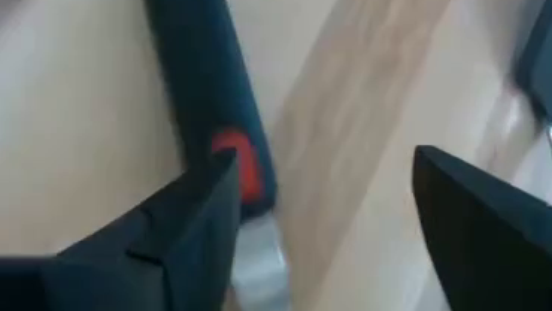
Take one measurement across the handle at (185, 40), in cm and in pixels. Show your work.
Real span: about 2.4 cm
Endpoints: (157, 48), (233, 28)
Apparent span = sqrt((233 - 157)^2 + (48 - 28)^2) = 79 px
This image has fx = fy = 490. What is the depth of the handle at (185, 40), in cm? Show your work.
Depth = focal length * real span / apparent span = 490 * 2.4 / 79 = 14.9 cm
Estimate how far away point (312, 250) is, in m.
0.17
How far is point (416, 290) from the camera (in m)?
0.19
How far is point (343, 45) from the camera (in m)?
0.19
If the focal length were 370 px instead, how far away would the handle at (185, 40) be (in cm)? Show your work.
Depth = focal length * real span / apparent span = 370 * 2.4 / 79 = 11.2 cm
